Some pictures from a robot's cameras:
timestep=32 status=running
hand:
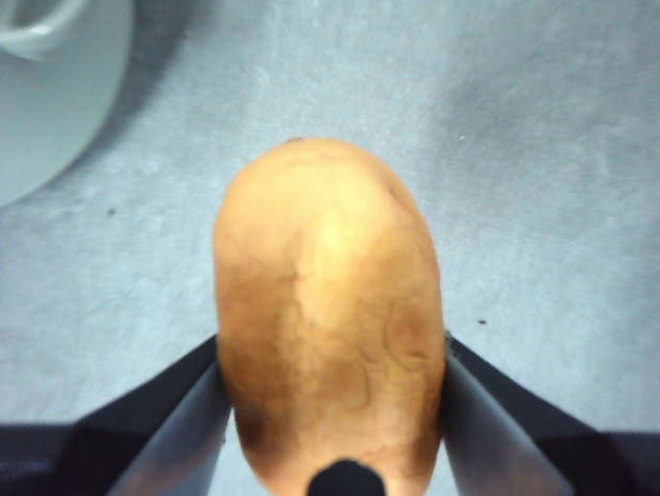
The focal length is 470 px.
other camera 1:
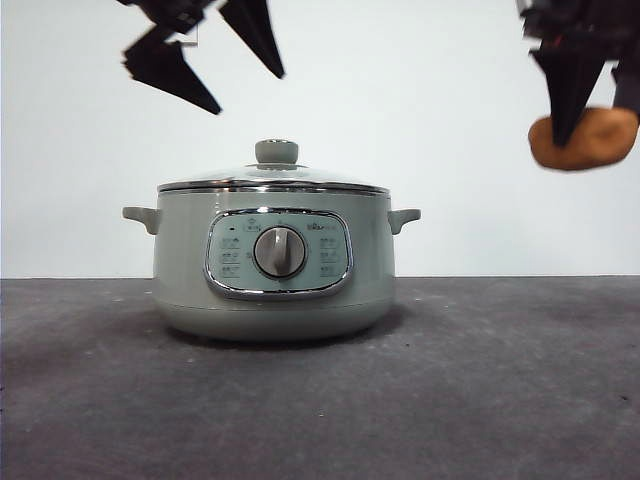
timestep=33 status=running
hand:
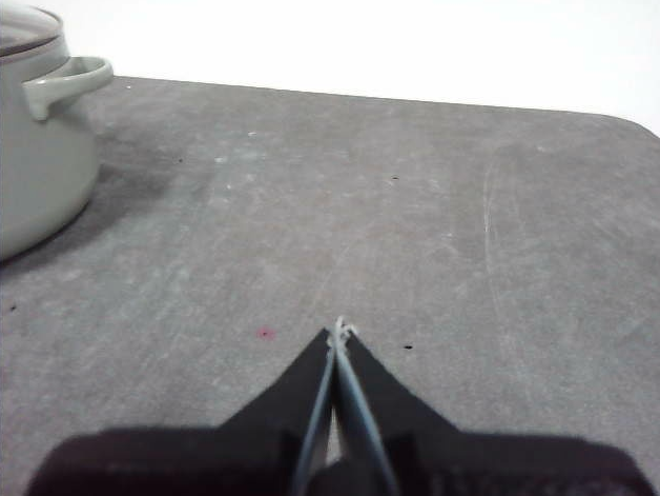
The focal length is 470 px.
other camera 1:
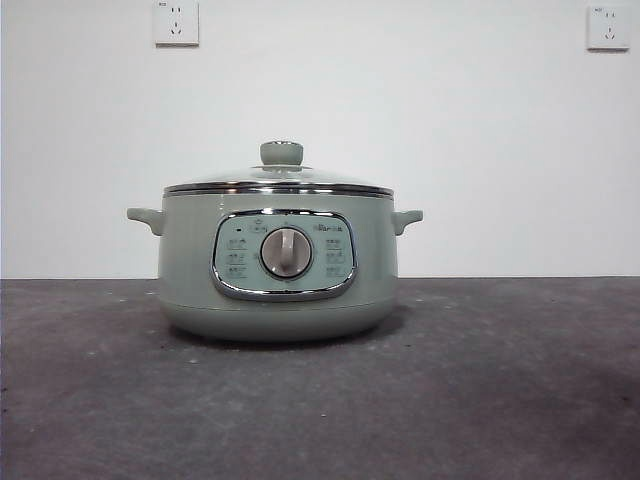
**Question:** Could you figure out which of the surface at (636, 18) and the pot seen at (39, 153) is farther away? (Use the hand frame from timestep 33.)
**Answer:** The surface at (636, 18).

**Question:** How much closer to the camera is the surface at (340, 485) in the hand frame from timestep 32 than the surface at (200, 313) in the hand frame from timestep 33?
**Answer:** 23 cm.

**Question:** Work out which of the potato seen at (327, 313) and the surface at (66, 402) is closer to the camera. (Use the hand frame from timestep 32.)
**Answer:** The potato seen at (327, 313).

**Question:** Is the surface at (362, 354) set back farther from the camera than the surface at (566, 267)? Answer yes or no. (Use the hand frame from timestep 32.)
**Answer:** No.

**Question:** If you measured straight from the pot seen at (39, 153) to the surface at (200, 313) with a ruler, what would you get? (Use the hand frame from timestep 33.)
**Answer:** Around 15 cm.

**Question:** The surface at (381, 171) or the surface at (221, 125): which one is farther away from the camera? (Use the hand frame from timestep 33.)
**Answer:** The surface at (221, 125).

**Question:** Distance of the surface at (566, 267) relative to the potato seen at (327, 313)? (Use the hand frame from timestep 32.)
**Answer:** Around 26 cm.

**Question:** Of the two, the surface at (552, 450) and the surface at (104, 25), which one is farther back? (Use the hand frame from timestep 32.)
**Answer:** The surface at (104, 25).

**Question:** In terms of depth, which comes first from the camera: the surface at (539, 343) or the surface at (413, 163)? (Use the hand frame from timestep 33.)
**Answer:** The surface at (539, 343).

